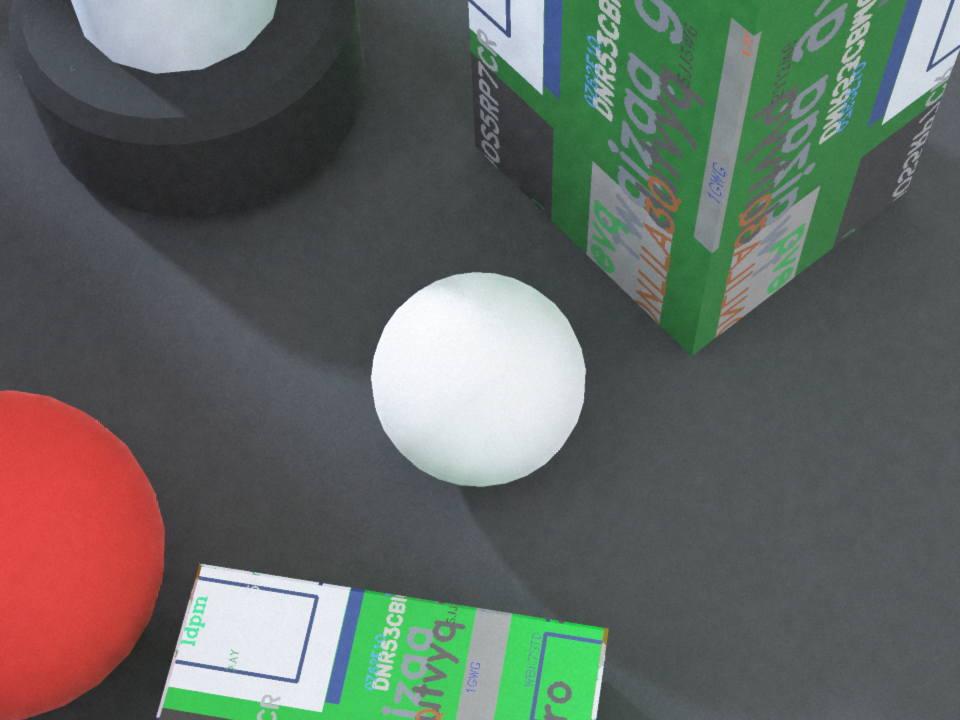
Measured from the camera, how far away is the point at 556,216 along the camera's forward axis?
0.346 m

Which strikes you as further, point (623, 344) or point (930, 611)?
point (623, 344)

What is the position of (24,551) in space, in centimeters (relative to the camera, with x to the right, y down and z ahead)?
(-7.7, 3.2, 25.7)

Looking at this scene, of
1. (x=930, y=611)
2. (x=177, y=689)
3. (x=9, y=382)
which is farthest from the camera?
(x=9, y=382)

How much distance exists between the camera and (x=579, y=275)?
13.51 inches

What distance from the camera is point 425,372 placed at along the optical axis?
28.8 centimetres

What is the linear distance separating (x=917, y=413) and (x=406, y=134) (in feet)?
0.440

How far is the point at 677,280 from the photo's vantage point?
31.5 cm

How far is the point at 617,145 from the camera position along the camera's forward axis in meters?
0.301

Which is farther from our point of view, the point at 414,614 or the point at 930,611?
the point at 930,611

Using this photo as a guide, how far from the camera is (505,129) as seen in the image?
0.341 meters

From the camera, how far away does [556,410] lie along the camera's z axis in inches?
11.51

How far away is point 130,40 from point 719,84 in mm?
133

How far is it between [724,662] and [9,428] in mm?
142

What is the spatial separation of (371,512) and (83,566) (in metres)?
0.071

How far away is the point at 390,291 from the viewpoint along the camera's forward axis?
13.48 inches

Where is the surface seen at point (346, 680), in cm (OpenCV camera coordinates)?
(-2.4, 5.6, 26.9)

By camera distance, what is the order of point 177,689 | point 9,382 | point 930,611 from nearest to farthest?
1. point 177,689
2. point 930,611
3. point 9,382

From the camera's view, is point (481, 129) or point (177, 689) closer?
point (177, 689)

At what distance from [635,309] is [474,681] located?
10.4 cm

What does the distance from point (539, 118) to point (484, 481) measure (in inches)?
3.13

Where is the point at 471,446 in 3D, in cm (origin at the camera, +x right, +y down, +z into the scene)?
(-0.2, 1.6, 28.9)

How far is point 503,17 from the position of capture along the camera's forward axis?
12.15 inches
